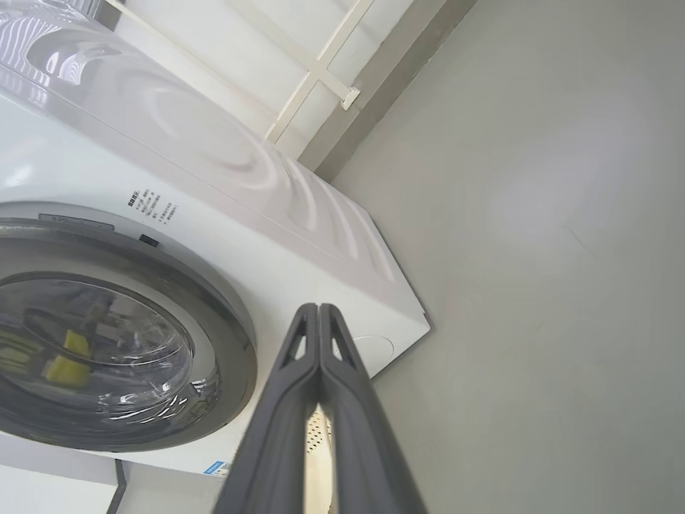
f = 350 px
Query: Looking at this photo, would you say the spot at pixel (53, 203) is nearer to the camera than the spot at pixel (3, 130)? Write 1 for yes and 0 for no.
Result: 0
Query: Looking at this photo, would you say the spot at pixel (579, 67) is nearer to the camera than the spot at pixel (220, 96)? Write 1 for yes and 0 for no.
Result: 1
Query: Looking at this photo, would you say the spot at pixel (528, 194) is nearer to the camera than the spot at pixel (586, 196)? Write 1 for yes and 0 for no.
Result: 0
Query: Camera-to-spot at pixel (577, 196) range, in cm? Tell me briefly.
Result: About 46.9 centimetres.
